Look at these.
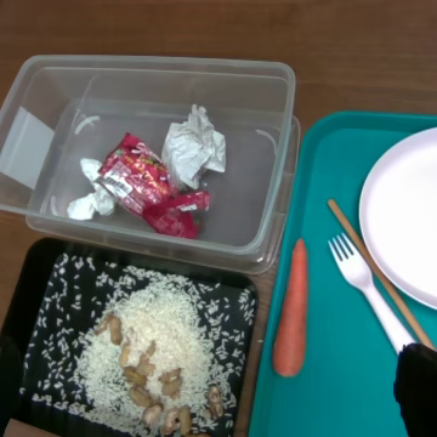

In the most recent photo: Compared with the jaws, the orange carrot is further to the right in the image.
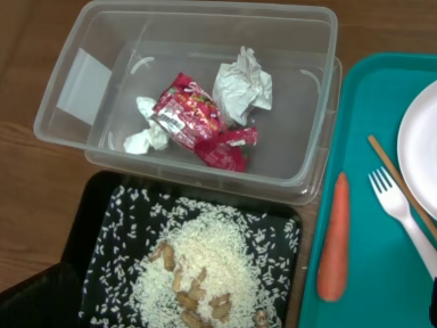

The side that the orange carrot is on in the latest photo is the right.
